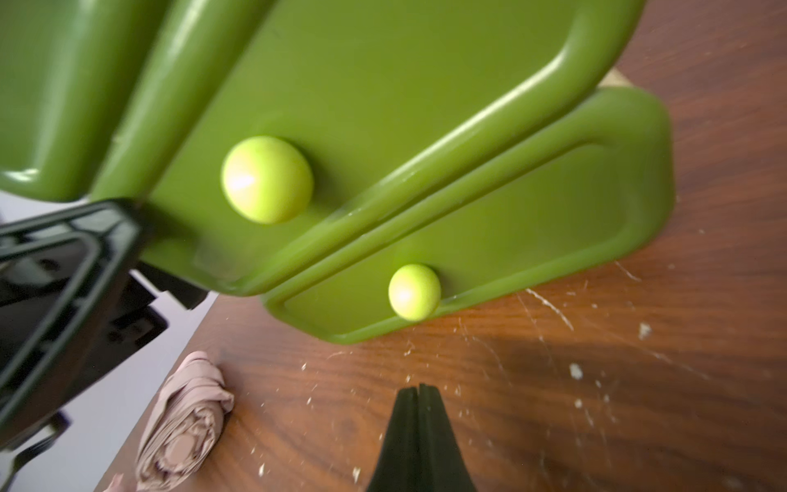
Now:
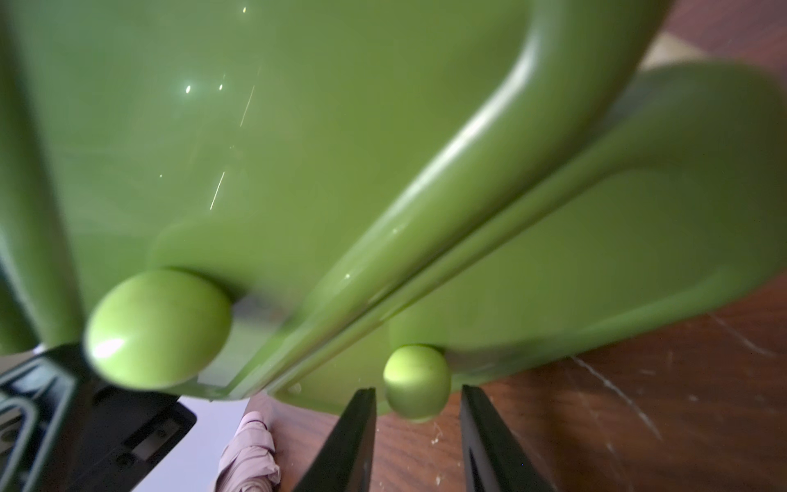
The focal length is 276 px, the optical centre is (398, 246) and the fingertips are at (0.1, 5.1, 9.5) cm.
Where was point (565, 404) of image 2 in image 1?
[514, 317]
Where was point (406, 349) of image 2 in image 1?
[410, 266]
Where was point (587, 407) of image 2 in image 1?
[530, 317]
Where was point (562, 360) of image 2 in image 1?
[519, 290]
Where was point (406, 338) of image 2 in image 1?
[410, 258]
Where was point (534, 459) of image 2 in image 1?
[487, 353]
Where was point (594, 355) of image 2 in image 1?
[539, 286]
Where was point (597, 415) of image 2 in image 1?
[535, 321]
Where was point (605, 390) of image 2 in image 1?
[543, 306]
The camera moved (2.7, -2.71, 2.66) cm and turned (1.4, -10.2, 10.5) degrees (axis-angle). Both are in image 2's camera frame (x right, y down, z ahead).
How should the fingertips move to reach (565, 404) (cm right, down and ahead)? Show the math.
Match in image 1: (514, 317)
Lens distortion: small
Without the rotation = (514, 317) rotated by (-1.4, 10.2, -10.5) degrees = (591, 302)
Parallax in y = 302 − 404 = -102 px
Pixels from centre = 302 − 246 = 56 px
Depth = (focal length × move down − pixels from centre × move ahead) / parallax = (276 × (-2.71) − 56 × 2.66) / (-102) = (-747.96 − 148.96) / (-102) = -896.92 / (-102) = 8.8 cm
Right of the camera ≈ 5.3 cm
Down from the camera ≈ 4.7 cm
From the fingertips = (right, down, depth) − fingertips = (5.3, 4.7, 8.8) − (0.1, 5.1, 9.5) = (5.2, -0.4, -0.7) cm
Between the fingers? no
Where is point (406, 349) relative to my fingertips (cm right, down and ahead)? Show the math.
Match in image 1: (410, 266)
Lens distortion: small
Without the rotation = (410, 266) rotated by (-1.4, 10.2, -10.5) degrees = (464, 266)
Parallax in y = 266 − 349 = -83 px
Pixels from centre = 266 − 246 = 20 px
Depth = (focal length × move down − pixels from centre × move ahead) / parallax = (276 × (-2.71) − 20 × 2.66) / (-83) = (-747.96 − 53.2) / (-83) = -801.16 / (-83) = 9.7 cm
Right of the camera ≈ 0.3 cm
Down from the camera ≈ 3.4 cm
From the fingertips = (right, down, depth) − fingertips = (0.3, 3.4, 9.7) − (0.1, 5.1, 9.5) = (0.2, -1.7, 0.2) cm
Between the fingers? maybe
